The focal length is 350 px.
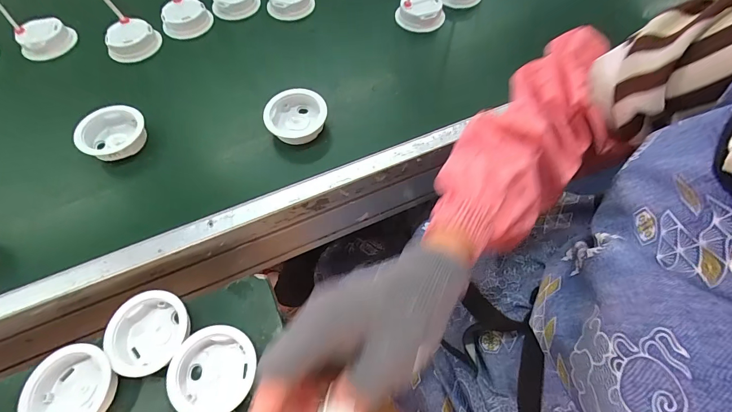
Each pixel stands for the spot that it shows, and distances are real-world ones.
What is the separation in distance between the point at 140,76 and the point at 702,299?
0.701 meters

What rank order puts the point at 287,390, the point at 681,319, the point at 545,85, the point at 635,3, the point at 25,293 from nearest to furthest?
the point at 681,319 < the point at 287,390 < the point at 545,85 < the point at 25,293 < the point at 635,3

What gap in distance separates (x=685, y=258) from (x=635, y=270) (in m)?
0.025

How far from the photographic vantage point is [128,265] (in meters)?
0.342

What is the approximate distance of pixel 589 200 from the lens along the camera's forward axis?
17.00 inches

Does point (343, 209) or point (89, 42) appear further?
point (89, 42)

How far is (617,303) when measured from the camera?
199mm

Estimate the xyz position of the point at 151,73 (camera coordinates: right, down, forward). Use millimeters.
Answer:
(-342, -211, 566)

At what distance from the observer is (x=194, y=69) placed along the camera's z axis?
56.0 cm

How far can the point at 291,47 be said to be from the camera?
580mm

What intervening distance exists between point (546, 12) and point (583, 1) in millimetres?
100

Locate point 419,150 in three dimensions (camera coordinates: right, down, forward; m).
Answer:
(0.061, -0.063, 0.404)

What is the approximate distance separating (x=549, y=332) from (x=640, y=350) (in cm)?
8.1

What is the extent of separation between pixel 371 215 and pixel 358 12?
0.354 metres

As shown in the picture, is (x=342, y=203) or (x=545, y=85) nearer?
(x=545, y=85)

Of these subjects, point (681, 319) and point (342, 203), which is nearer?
point (681, 319)

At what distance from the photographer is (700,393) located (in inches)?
6.06

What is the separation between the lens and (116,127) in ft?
1.435

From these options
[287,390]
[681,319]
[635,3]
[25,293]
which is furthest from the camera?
[635,3]

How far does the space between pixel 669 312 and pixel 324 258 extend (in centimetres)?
47.9

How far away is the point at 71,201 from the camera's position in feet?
2.061

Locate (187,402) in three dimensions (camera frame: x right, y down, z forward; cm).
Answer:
(-15.1, 16.6, 30.1)

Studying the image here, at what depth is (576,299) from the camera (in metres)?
0.254
